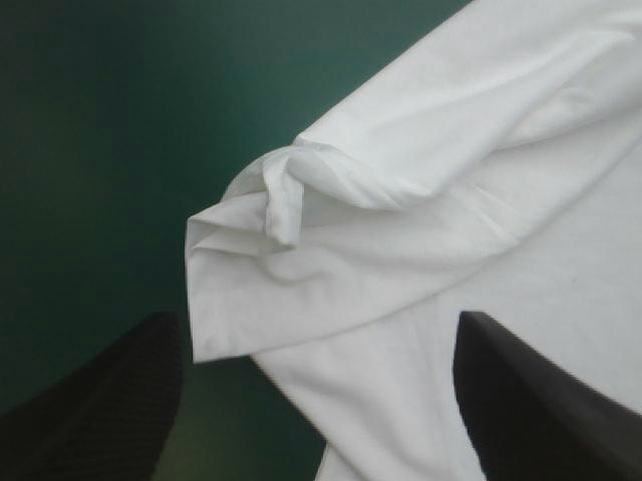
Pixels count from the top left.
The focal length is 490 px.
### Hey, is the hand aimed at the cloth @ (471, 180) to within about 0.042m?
no

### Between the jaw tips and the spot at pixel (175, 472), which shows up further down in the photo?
the spot at pixel (175, 472)

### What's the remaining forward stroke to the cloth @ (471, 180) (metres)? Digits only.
0.183

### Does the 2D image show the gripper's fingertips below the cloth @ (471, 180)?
yes

